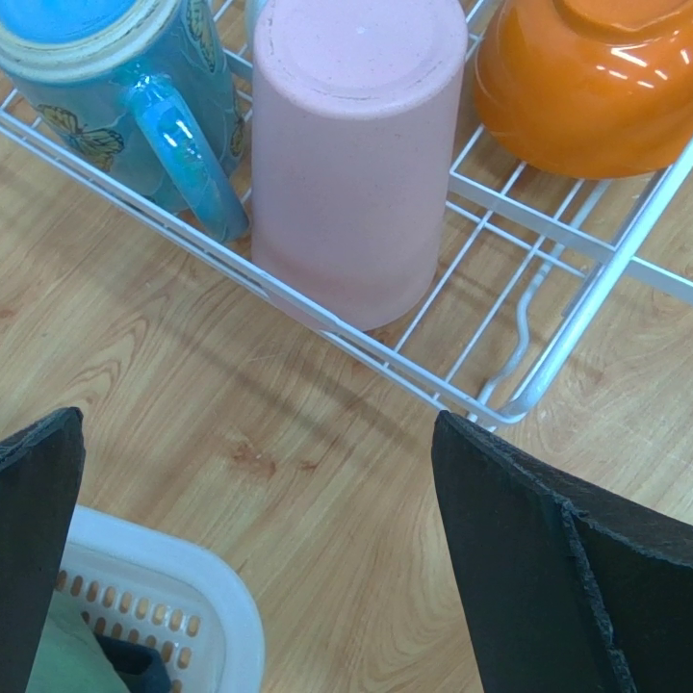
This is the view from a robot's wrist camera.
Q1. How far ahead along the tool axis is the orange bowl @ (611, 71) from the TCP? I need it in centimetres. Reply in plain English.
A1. Roughly 16.3 centimeters ahead of the tips.

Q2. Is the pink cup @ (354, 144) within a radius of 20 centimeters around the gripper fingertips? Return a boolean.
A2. true

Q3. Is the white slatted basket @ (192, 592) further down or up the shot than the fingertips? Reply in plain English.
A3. The white slatted basket @ (192, 592) is further down in the shot.

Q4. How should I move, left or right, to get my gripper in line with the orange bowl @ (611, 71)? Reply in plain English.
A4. The orange bowl @ (611, 71)? right.

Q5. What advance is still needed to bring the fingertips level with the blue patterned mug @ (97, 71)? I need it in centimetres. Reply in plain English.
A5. Looks like 13.3 centimeters.

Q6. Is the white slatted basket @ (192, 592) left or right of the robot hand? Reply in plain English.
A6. Left!

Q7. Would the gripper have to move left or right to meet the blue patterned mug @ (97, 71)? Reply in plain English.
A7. Looks like left.

